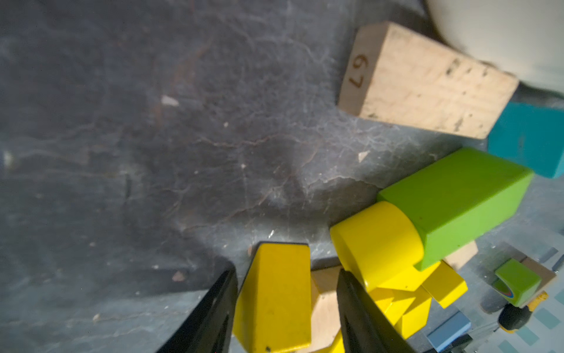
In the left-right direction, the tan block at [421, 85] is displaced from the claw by 4 cm right.
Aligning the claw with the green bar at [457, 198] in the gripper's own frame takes 8 cm right and 4 cm up.
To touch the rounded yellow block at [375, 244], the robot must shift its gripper 4 cm right, 2 cm up and 0 cm forward.
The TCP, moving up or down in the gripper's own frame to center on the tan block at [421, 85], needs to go 8 cm up.
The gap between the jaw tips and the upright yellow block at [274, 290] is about 1 cm.
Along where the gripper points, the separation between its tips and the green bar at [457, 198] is 1 cm.
